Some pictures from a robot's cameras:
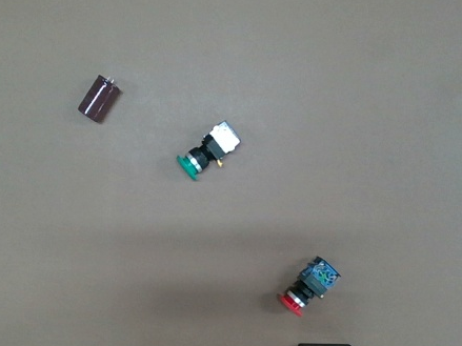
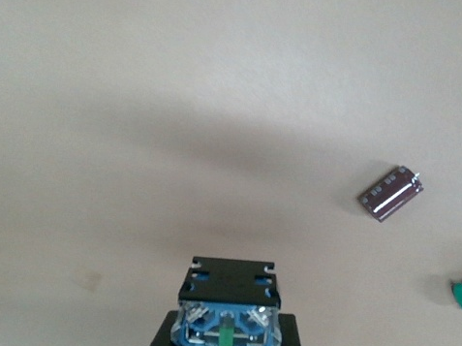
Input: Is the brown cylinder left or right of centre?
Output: right
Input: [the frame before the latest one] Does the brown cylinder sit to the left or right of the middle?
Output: left
